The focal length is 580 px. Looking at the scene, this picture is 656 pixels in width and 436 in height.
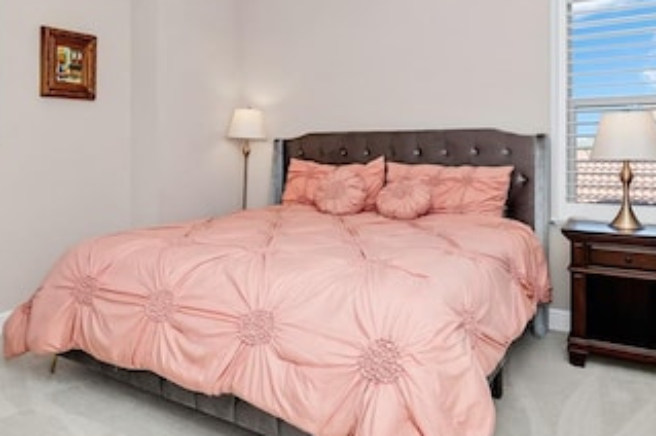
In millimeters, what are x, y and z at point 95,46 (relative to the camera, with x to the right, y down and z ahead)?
(-1699, -1251, 4000)

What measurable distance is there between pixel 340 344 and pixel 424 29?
115 inches

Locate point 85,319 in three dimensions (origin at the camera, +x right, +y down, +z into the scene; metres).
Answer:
(-1.10, 0.45, 2.61)

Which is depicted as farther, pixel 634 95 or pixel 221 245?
pixel 634 95

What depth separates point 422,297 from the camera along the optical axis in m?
1.98

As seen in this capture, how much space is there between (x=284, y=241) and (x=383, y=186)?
59.0 inches

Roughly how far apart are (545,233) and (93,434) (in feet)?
9.37

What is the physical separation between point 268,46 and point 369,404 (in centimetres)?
373

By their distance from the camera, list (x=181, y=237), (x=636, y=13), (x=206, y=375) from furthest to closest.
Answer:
(x=636, y=13) > (x=181, y=237) > (x=206, y=375)

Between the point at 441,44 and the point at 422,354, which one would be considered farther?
the point at 441,44

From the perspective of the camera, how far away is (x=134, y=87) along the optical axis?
14.2ft

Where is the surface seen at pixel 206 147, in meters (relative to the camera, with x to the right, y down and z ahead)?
(-1.02, -0.60, 4.72)

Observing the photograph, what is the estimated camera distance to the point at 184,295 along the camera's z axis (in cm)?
234

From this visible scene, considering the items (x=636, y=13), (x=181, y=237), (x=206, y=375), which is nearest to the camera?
(x=206, y=375)

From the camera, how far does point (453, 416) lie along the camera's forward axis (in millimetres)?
1843

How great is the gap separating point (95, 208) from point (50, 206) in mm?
363

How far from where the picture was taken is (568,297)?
12.8 feet

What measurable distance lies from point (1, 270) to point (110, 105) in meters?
1.38

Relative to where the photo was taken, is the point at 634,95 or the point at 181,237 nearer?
the point at 181,237

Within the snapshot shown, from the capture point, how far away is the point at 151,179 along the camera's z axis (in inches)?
170

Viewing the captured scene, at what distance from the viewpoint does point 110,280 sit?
2.56m

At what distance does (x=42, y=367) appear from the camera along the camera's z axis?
305 centimetres

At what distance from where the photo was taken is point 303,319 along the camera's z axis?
6.74ft
